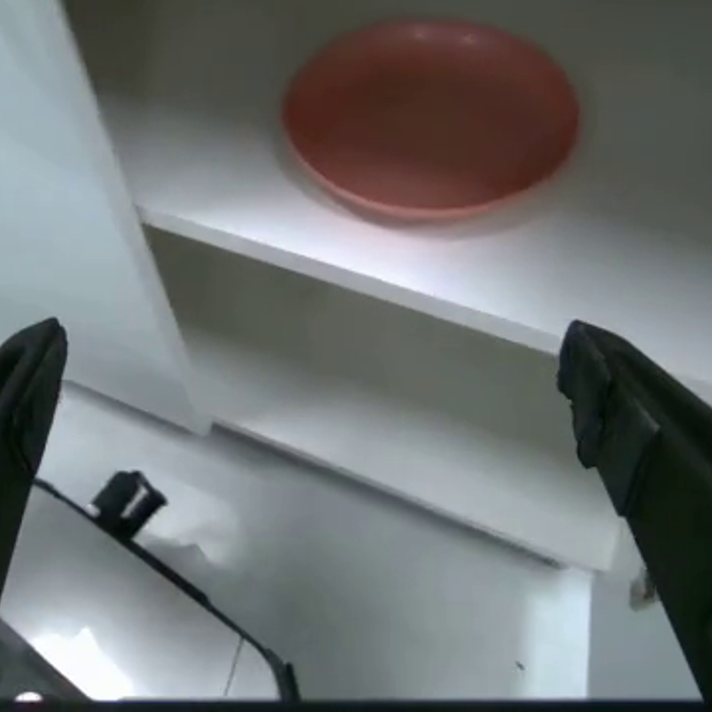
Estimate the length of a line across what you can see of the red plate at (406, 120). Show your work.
True size ≈ 15.7 cm
Opposite edges: (283, 120), (578, 120)
Apparent size = 578 - 283 = 295 px
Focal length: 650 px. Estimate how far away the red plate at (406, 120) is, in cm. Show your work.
Depth = focal length × true size / apparent size = 650 × 15.7 / 295 = 34.6 cm
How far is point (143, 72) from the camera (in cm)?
41.5
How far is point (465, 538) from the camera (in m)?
0.625
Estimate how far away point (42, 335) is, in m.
0.112
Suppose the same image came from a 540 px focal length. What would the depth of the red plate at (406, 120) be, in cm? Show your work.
Depth = focal length × true size / apparent size = 540 × 15.7 / 295 = 28.7 cm
